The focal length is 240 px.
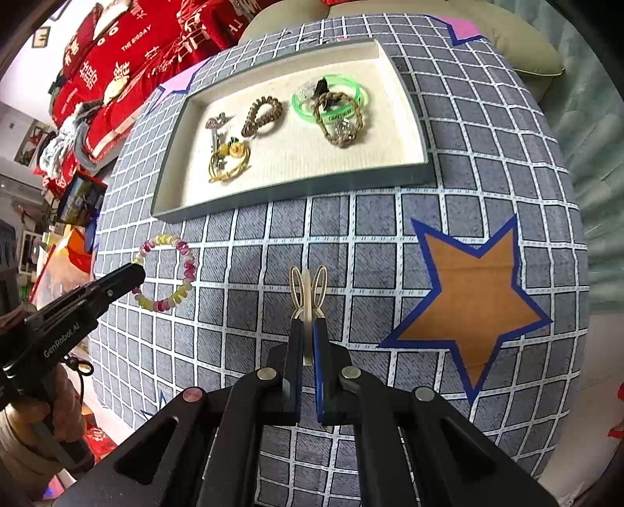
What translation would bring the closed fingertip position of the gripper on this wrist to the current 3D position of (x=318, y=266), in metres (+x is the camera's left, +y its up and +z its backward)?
(-0.009, 0.037, -0.071)

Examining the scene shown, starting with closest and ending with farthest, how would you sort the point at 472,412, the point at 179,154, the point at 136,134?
the point at 472,412, the point at 179,154, the point at 136,134

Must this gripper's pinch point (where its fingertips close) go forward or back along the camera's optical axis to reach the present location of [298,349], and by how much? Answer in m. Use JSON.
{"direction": "back", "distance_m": 0.035}

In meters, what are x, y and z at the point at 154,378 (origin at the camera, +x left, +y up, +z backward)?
(0.201, -0.148, -0.248)

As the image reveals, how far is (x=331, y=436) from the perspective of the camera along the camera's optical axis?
6.78 inches

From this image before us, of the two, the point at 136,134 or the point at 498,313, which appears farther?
the point at 136,134

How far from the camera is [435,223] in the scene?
175mm

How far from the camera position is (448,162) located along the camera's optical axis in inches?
6.95

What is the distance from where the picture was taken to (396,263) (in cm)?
18.1

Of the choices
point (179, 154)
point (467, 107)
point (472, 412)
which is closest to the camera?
point (472, 412)

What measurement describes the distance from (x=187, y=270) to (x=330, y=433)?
0.181 m

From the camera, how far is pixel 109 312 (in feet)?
1.000

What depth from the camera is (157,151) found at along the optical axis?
32.2cm

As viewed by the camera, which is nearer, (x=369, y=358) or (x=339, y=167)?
(x=369, y=358)

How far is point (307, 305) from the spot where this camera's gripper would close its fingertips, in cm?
1.6

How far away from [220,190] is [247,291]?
0.119 metres

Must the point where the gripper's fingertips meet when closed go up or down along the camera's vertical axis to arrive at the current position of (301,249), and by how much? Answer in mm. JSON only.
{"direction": "up", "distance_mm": 52}

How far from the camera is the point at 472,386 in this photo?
0.470ft

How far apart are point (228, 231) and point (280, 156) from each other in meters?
0.094

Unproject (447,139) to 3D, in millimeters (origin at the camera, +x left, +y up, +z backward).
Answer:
(-137, 123, -179)

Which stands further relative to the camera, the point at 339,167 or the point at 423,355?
the point at 339,167

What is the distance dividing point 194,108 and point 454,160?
367 millimetres

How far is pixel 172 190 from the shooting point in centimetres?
26.7

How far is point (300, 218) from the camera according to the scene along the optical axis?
213 mm

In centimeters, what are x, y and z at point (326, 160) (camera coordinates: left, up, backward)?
(-2.0, 10.0, -21.1)

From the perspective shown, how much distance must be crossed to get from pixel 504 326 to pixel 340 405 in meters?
0.170

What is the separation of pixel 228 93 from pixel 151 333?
36.0 cm
